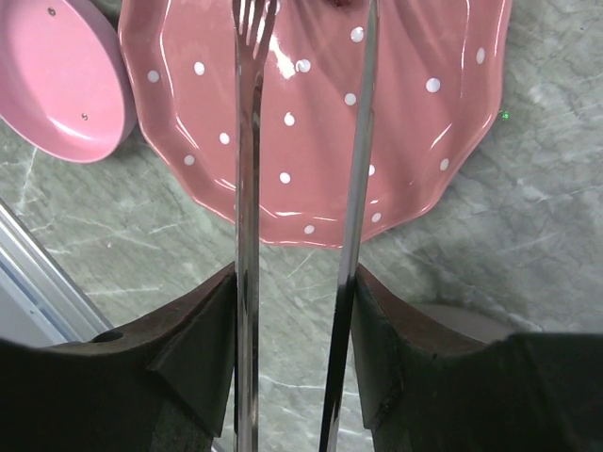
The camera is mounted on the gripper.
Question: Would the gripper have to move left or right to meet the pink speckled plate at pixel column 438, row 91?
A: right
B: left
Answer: A

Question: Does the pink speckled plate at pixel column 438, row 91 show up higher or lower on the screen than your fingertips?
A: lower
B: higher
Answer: B

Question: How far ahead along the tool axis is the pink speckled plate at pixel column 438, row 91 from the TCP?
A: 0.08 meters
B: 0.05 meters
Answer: A

